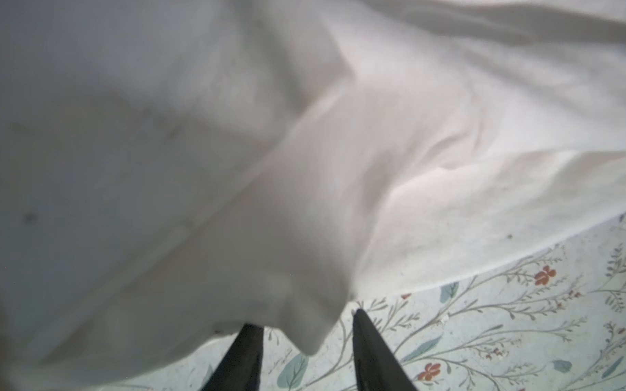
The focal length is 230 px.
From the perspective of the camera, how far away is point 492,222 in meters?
0.091

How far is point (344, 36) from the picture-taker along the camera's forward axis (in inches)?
2.54

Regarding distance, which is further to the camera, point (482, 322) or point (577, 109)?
point (482, 322)

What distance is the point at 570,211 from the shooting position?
9.1 cm

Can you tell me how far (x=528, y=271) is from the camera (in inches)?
5.45

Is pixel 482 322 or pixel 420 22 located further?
pixel 482 322

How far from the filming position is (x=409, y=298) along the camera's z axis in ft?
0.413

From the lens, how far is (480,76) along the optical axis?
0.074 meters

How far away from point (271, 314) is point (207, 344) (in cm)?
4.2

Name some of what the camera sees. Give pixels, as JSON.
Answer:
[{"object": "t-shirt", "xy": [298, 146]}]

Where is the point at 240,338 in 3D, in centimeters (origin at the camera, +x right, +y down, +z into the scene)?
(-2.4, 4.4, 7.7)

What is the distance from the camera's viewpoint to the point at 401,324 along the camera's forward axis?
13.1 centimetres

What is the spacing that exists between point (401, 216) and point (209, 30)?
8.9 cm

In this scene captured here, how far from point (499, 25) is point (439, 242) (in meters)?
0.070

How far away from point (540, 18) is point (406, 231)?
8.0cm

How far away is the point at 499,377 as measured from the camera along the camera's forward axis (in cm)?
16.7

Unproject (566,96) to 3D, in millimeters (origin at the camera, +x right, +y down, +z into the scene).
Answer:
(86, -32, 80)

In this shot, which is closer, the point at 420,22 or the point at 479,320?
the point at 420,22
